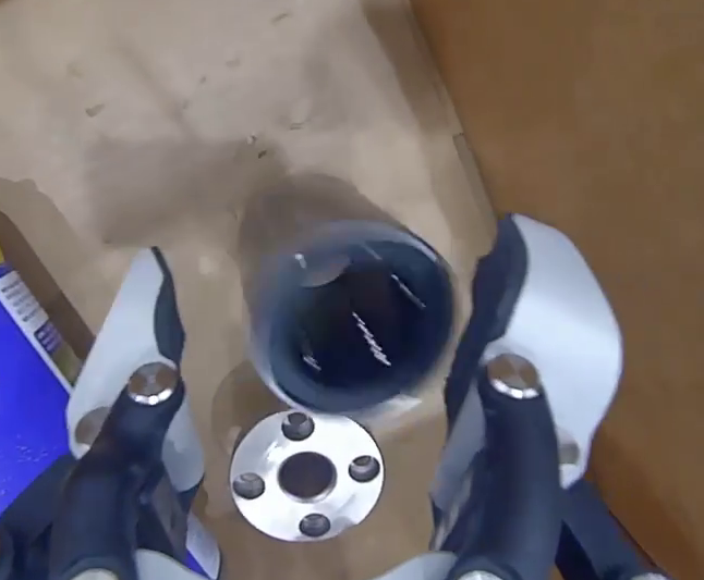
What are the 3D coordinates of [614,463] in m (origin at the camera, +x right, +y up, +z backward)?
(0.101, -0.068, -0.209)

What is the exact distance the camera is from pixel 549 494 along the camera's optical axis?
72 millimetres

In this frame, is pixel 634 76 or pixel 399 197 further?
pixel 399 197

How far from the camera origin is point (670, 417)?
14.5 cm

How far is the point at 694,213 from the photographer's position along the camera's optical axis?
9.6 centimetres

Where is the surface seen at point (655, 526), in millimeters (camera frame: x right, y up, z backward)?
(110, -86, -196)

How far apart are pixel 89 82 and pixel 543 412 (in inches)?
6.61

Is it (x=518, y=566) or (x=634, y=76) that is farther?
(x=634, y=76)

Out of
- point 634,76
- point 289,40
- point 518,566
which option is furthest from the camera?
point 289,40

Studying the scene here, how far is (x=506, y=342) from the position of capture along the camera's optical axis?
3.54 inches

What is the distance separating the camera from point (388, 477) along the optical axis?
22.2cm

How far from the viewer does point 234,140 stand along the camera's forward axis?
17.5 cm

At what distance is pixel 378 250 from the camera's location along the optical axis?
0.372 ft

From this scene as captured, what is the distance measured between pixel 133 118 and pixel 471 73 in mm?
113

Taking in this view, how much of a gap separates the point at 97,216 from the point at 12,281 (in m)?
0.039

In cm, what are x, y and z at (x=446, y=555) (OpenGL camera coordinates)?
(1.1, -3.3, -6.7)

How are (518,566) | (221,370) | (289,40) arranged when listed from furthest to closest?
(221,370)
(289,40)
(518,566)

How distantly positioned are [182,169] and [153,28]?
47 millimetres

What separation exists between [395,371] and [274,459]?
0.087 meters

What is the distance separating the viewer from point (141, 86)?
166 mm

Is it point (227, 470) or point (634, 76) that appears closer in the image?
point (634, 76)

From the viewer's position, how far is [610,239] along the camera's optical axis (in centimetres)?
13.0

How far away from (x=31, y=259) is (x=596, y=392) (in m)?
0.182
